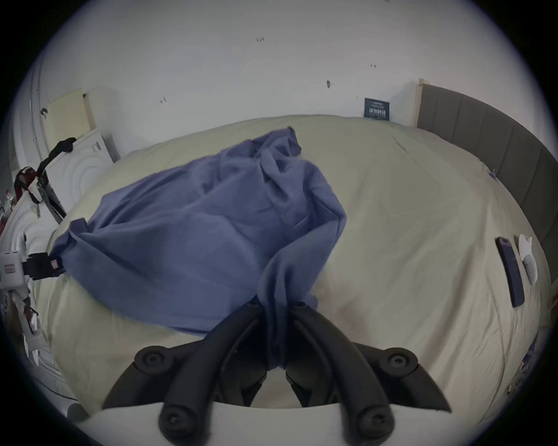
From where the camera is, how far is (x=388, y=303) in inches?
4.69

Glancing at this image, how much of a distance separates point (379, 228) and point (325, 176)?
126 millimetres

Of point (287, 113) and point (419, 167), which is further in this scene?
point (287, 113)

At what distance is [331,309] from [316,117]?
2.528ft

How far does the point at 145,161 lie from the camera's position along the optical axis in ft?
1.63

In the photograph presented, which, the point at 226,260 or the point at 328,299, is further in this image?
the point at 226,260

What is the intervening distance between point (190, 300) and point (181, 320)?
23mm

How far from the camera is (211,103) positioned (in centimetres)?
71.8

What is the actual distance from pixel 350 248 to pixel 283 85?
908 mm

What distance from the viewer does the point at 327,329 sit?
0.208 feet

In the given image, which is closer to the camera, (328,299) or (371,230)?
(328,299)

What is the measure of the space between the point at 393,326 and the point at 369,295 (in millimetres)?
39

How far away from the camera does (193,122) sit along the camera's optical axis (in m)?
0.78

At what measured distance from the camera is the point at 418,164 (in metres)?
0.28

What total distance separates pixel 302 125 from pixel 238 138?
23.1cm

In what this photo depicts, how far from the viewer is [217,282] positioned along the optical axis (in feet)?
0.47

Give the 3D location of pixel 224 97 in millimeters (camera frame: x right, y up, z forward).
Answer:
(-301, 688, 701)

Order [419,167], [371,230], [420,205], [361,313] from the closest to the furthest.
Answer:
[361,313] → [371,230] → [420,205] → [419,167]

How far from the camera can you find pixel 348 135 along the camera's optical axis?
0.41 metres

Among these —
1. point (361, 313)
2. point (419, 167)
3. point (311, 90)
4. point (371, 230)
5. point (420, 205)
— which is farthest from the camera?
point (311, 90)

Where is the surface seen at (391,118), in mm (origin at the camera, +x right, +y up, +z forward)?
(700, 654, 736)

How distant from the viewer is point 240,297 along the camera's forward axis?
13.4 centimetres

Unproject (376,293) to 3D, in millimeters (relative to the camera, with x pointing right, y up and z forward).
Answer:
(90, -66, 127)
